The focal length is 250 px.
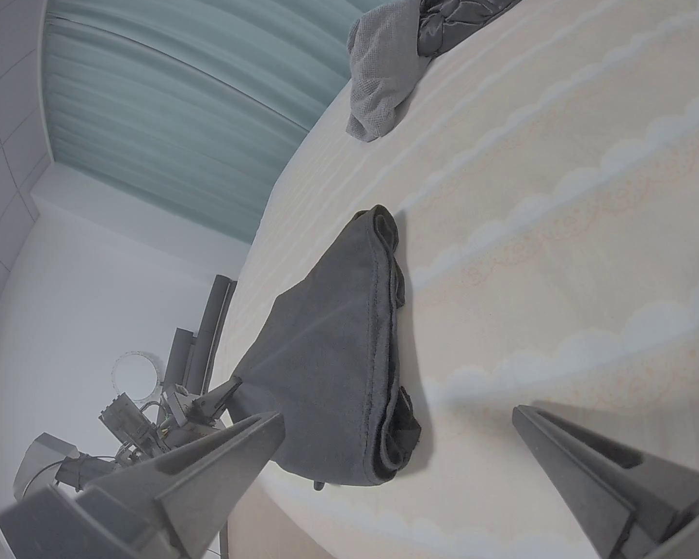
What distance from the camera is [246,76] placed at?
124.4cm

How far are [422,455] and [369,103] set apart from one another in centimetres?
36.5

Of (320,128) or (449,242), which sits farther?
(320,128)

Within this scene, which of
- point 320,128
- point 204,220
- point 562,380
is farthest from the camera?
point 204,220

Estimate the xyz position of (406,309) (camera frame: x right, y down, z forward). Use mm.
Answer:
(37, 20, 162)

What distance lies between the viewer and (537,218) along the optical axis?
10.2cm

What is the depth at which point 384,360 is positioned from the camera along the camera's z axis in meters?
0.141

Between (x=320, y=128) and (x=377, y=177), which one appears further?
(x=320, y=128)

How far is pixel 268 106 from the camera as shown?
4.653 ft

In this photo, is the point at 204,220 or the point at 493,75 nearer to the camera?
the point at 493,75

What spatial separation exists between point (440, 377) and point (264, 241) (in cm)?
88.6

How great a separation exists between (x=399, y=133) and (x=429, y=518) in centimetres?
35.1

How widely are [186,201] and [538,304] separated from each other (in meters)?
2.822

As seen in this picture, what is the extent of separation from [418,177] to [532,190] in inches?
4.51

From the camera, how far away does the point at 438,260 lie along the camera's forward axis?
0.153 meters

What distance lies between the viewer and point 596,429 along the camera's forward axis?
52 millimetres

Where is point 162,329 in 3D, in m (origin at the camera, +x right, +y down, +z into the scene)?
(-1.832, 0.456, 2.157)

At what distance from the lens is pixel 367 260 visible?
0.190m

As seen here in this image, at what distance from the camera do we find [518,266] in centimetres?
10.4

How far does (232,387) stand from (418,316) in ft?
0.994

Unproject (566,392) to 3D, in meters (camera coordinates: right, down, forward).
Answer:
(0.080, 0.043, 0.067)

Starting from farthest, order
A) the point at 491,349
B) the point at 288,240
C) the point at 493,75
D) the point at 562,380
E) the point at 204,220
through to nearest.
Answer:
1. the point at 204,220
2. the point at 288,240
3. the point at 493,75
4. the point at 491,349
5. the point at 562,380

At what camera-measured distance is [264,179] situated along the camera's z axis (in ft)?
6.426
